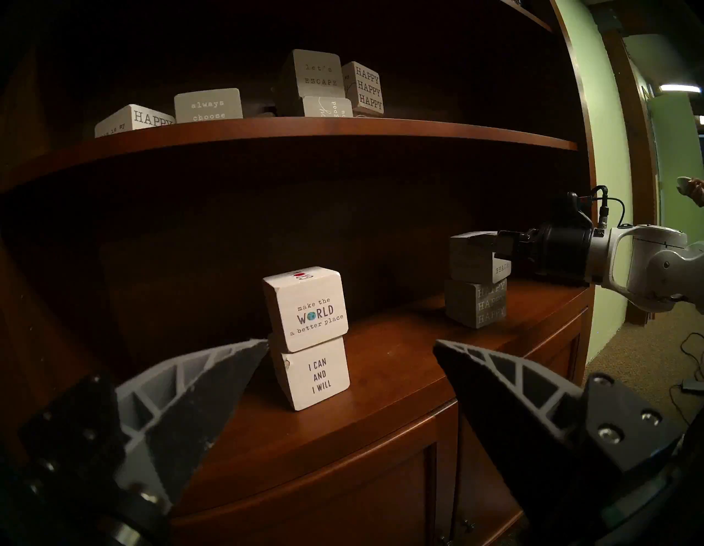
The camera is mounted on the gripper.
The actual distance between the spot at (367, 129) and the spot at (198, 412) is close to 0.261 m.
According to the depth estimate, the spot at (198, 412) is 0.071 m from the camera.
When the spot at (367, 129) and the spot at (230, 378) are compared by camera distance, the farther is the spot at (367, 129).
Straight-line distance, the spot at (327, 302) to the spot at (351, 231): 0.293 m.
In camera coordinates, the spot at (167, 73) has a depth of 0.370 m.
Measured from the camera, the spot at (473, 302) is 0.423 m away.
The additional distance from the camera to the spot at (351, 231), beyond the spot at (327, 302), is 0.265 m.
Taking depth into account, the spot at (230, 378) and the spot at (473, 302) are 0.413 m apart.
